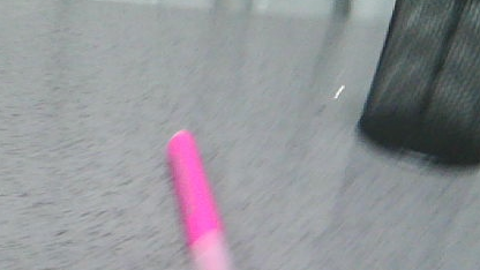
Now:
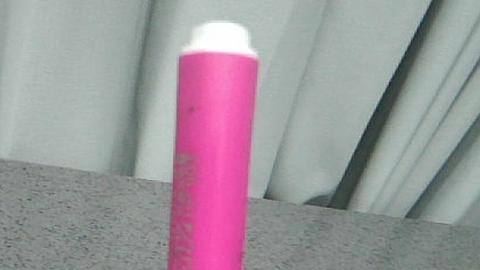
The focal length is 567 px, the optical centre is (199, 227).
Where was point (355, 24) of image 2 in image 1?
out of view
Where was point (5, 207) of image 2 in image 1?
[274, 32]
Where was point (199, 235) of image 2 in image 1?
moved
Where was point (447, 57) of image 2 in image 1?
out of view
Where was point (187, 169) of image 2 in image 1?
moved
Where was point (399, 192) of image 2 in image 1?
out of view
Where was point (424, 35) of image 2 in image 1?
out of view
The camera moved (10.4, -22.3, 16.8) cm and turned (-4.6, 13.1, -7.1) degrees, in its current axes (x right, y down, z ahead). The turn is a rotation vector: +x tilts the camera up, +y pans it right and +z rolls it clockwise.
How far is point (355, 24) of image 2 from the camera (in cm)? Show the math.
In image 1: out of view, so can't triangulate
Depth ≈ 48.4 cm
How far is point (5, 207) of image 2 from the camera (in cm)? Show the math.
In image 1: (274, 32)
Lens distortion: small
With the camera's turn undone = (274, 32) rotated by (4.6, -13.1, 7.1) degrees = (171, -15)
Disparity in y = -15 - 207 = -222 px
Pixels from centre = -15 - 227 = -242 px
Depth = (focal length * move down - pixels from centre * move ahead) / disparity = (567 * (-22.3) - (-242) * 16.8) / (-222) = (-12644.1 - (-4065.6)) / (-222) = -8578.5 / (-222) = 38.6 cm
